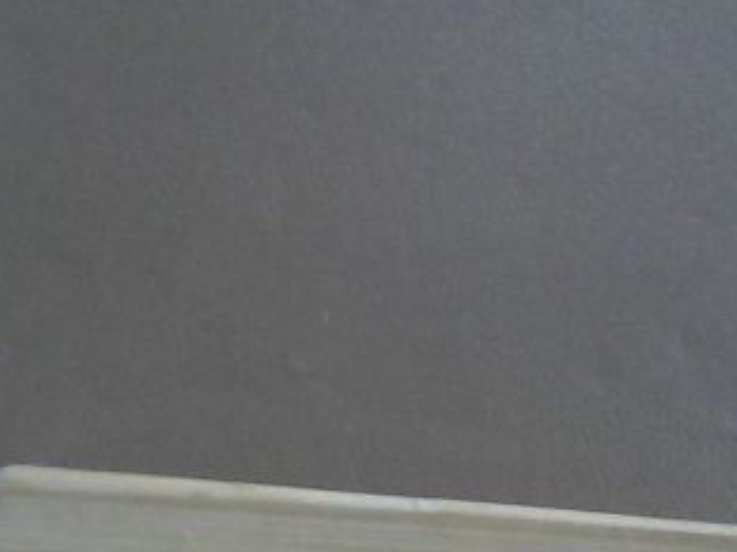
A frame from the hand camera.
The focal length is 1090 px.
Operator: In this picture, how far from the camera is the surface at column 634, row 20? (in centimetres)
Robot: 20.3
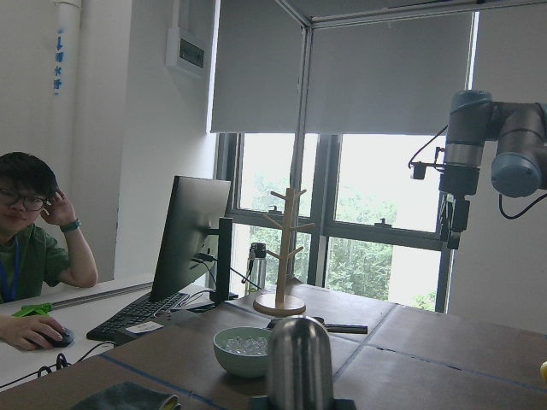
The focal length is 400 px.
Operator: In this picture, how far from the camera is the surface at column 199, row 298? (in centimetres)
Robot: 145.2
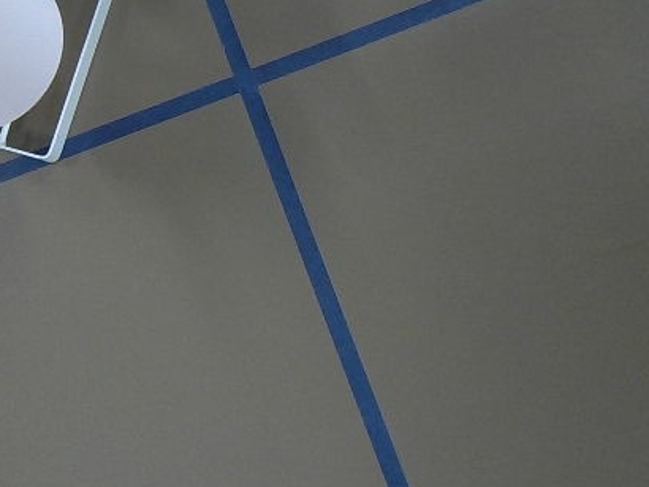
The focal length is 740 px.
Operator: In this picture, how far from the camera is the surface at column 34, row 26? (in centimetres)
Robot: 28.2
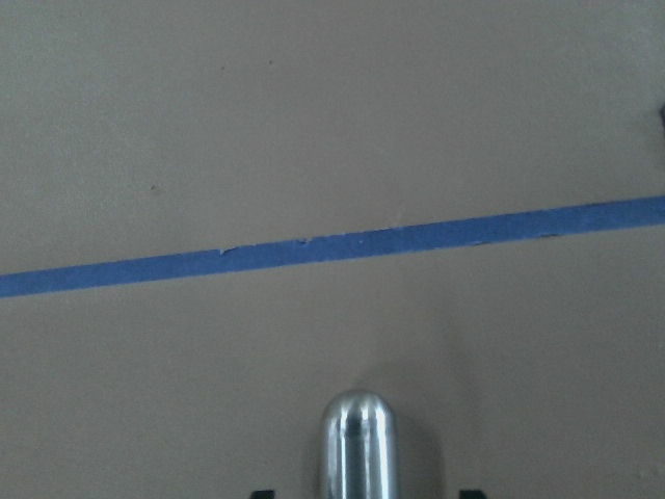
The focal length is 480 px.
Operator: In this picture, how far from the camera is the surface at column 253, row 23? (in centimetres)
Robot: 20.7
